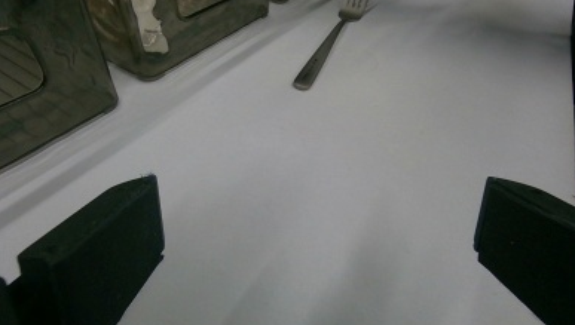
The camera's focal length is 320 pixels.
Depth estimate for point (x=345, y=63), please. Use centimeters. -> It's about 27 centimeters away.
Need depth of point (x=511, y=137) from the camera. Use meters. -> 0.22 meters.
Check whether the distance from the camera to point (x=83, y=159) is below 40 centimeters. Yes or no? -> yes
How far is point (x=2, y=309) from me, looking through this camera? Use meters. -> The camera is 0.04 meters from point (x=2, y=309).
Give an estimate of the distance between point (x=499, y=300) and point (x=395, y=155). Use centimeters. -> I'd say 9 centimeters.
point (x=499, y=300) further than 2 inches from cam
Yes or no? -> yes
